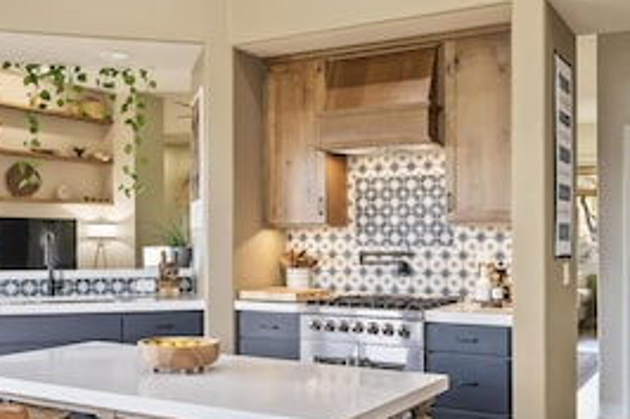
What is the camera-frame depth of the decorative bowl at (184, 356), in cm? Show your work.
Edges: (141, 354), (219, 354)
Physical size across the line of sight ≈ 28.0 cm
Size in the image = 219 - 141 = 78 px
Focal length ≈ 810 px
Distance = focal length × physical size / size in the image = 810 × 28.0 / 78 = 290.8 cm
